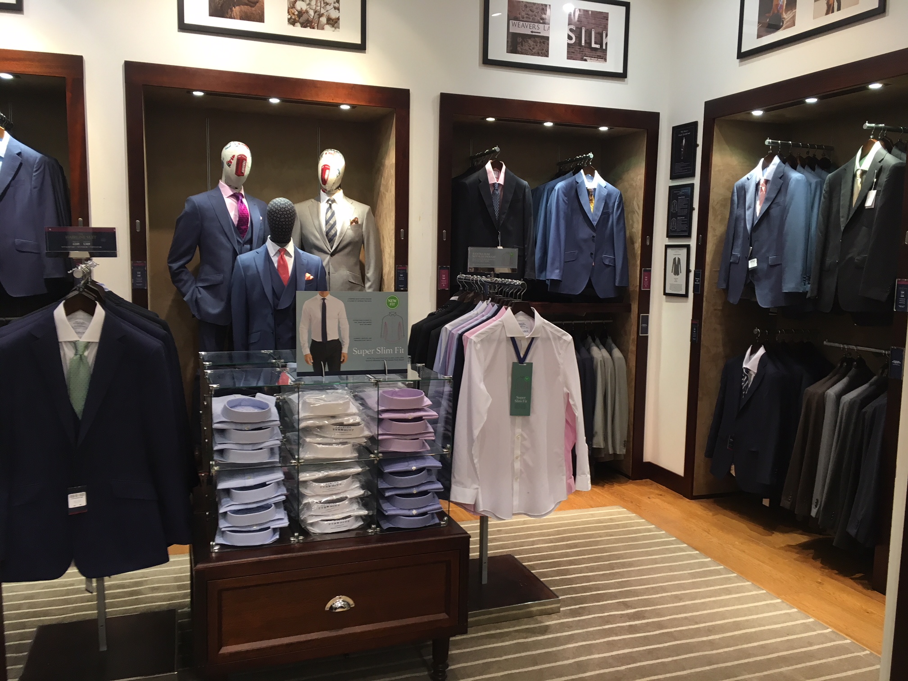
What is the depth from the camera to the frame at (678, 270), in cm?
487.8
